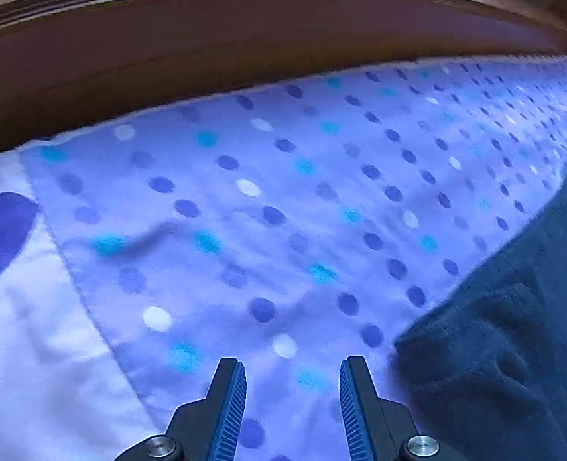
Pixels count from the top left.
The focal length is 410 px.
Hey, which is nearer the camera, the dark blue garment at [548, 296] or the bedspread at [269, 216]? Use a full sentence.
Of the bedspread at [269, 216] and the dark blue garment at [548, 296], the one nearer the lens is the bedspread.
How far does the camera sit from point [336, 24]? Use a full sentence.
Point [336, 24] lies at roughly 11.2 in from the camera.
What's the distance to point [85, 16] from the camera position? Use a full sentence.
In this image, the depth of point [85, 16] is roughly 6.7 in.
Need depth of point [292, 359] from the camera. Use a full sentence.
The z-distance from the camera to point [292, 359] is 7.0 in.
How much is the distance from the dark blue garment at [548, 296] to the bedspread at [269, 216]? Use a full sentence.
The Euclidean distance from the dark blue garment at [548, 296] to the bedspread at [269, 216] measures 8.6 in.
